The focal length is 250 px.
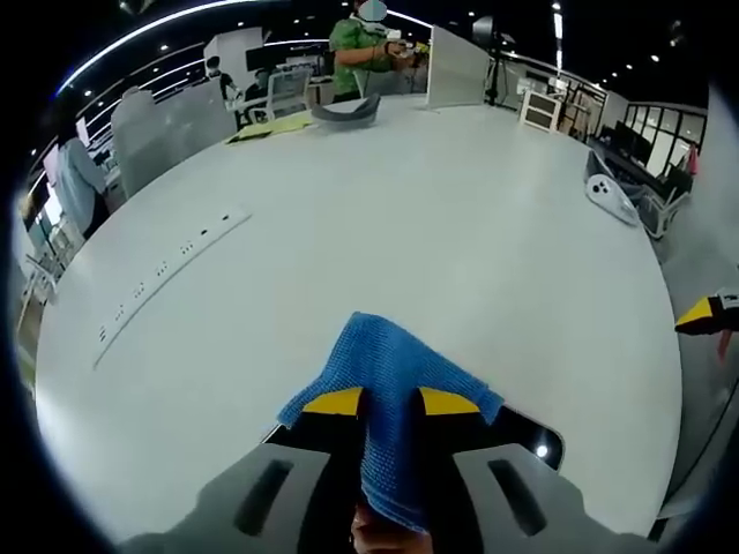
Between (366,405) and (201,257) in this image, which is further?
(201,257)

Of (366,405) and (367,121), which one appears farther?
(367,121)

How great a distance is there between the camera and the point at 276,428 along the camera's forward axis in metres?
0.11

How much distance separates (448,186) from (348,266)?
0.19 m

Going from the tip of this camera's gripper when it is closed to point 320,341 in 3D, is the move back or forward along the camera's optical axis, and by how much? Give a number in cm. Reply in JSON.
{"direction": "forward", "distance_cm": 3.1}

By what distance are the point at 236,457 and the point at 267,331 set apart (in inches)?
3.64

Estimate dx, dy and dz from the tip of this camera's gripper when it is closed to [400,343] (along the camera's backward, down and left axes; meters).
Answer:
(-0.007, -0.017, -0.012)

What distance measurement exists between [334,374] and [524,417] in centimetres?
11.6

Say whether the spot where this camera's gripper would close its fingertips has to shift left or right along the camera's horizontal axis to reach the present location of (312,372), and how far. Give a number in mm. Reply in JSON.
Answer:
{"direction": "left", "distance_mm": 42}

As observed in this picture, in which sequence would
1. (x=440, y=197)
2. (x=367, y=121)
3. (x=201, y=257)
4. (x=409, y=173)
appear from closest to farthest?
(x=201, y=257) → (x=440, y=197) → (x=409, y=173) → (x=367, y=121)

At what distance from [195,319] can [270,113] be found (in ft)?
8.11

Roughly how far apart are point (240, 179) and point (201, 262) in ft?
0.65

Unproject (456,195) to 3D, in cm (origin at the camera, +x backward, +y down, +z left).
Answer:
(-27.8, -10.7, -9.0)

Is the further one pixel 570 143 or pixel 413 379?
pixel 570 143

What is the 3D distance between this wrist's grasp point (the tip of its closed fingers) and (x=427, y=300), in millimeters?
73

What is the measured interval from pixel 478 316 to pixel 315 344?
116 mm

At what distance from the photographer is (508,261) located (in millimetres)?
205

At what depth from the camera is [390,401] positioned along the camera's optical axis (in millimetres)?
109

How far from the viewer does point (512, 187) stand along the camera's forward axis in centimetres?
30.7

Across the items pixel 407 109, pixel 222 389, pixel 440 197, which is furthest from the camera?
pixel 407 109

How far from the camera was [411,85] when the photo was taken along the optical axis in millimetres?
1212

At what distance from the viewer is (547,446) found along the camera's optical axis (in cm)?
9.8

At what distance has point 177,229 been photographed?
248 millimetres

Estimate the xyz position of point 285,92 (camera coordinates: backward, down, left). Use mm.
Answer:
(-1715, -1859, 959)

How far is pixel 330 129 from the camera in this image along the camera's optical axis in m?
0.48

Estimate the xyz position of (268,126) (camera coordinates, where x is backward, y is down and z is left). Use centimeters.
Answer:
(-57.0, -47.3, 34.9)

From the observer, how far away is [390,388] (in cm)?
11.3
